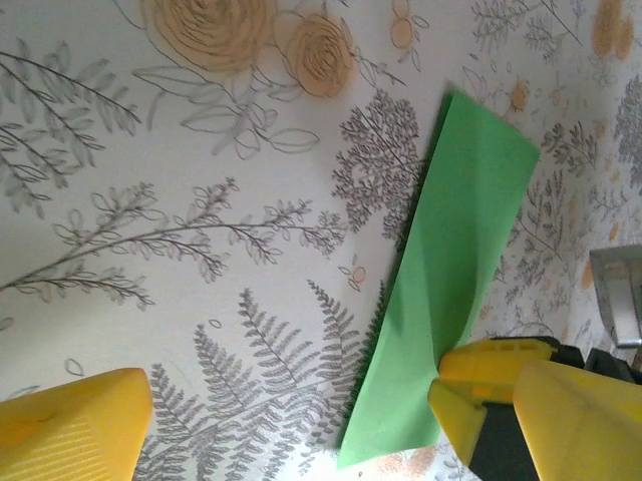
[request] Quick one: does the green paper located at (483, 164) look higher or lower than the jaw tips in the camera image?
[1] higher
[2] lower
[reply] 1
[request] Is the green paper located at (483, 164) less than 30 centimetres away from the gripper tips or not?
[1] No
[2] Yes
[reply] 2
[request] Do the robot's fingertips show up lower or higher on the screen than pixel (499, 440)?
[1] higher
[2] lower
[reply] 1
